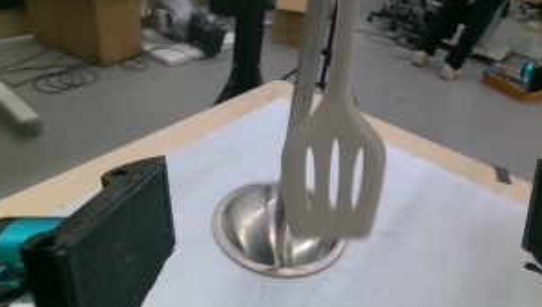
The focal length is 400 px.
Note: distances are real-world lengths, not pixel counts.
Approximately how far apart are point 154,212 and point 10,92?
192.3cm

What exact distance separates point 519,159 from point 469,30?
118.0 cm

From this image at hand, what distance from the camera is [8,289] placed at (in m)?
0.065

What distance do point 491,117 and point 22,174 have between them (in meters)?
2.358

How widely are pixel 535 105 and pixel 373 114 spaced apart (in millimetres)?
1336

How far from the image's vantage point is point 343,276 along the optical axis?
390 millimetres

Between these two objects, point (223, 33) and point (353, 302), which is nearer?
point (353, 302)

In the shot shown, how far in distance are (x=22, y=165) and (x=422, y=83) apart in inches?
89.52

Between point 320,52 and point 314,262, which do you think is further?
point 314,262

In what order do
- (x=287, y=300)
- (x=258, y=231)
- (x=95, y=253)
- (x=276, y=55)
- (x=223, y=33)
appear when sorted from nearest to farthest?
(x=95, y=253) < (x=287, y=300) < (x=258, y=231) < (x=223, y=33) < (x=276, y=55)

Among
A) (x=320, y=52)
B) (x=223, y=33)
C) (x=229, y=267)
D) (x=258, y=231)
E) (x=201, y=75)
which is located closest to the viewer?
(x=320, y=52)

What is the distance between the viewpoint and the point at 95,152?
61.38 inches

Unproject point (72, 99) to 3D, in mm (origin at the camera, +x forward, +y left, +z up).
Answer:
(1863, 886, 242)

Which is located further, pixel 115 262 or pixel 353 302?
pixel 353 302

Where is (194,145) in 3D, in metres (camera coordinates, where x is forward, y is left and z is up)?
(0.552, 0.103, 0.011)

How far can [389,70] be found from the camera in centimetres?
275.0

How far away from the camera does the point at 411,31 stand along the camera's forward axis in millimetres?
3417

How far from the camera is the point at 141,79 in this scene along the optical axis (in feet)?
6.912

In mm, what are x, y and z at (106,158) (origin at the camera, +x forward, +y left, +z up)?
(532, 210, -6)

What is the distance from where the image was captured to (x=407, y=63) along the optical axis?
9.586ft

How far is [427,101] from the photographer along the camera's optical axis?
2.371 m

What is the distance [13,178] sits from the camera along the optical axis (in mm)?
1398

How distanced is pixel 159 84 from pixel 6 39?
939 millimetres
